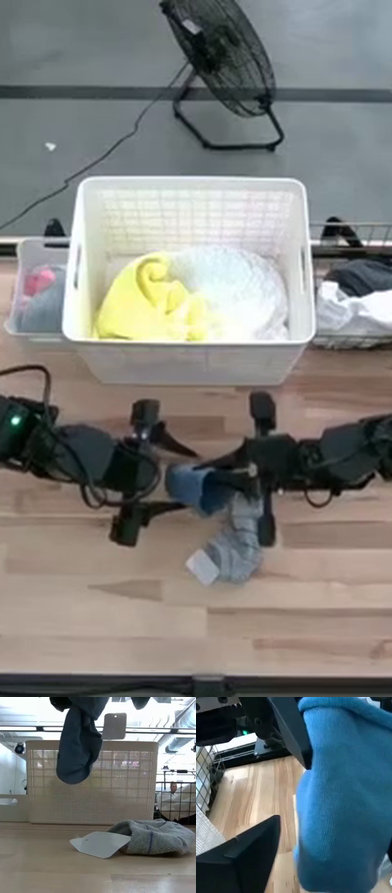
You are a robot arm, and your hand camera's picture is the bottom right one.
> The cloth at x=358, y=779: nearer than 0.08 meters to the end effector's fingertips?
yes
